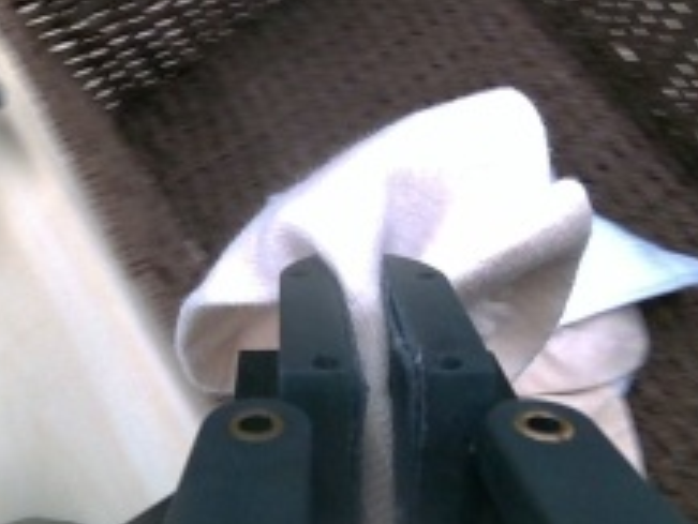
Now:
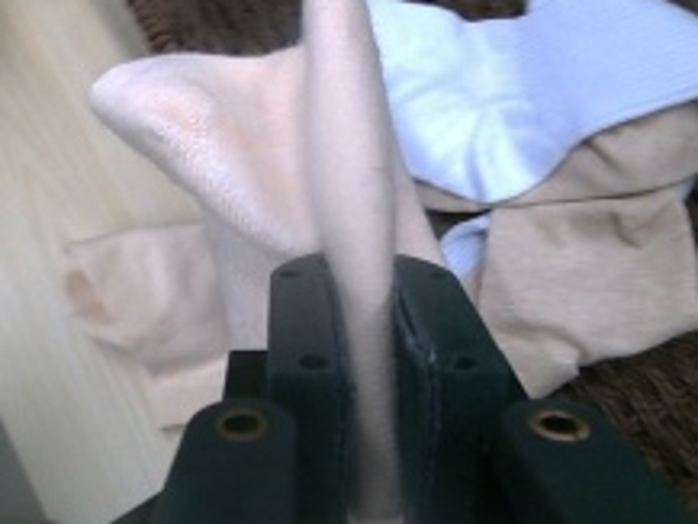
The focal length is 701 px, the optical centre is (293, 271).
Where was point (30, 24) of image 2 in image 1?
[12, 214]
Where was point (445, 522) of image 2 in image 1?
on the gripper
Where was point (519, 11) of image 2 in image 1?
hidden
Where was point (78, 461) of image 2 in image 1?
out of view
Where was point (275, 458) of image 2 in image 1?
on the gripper
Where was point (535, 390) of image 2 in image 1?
out of view
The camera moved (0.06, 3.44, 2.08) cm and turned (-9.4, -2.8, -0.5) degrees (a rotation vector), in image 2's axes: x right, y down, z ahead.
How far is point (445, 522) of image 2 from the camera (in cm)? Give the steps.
Match in image 1: it moves with the camera, so can't triangulate
Depth by eye ≈ 8.1 cm
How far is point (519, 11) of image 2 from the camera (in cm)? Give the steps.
Match in image 1: hidden, so can't triangulate
Depth by eye ≈ 32.2 cm
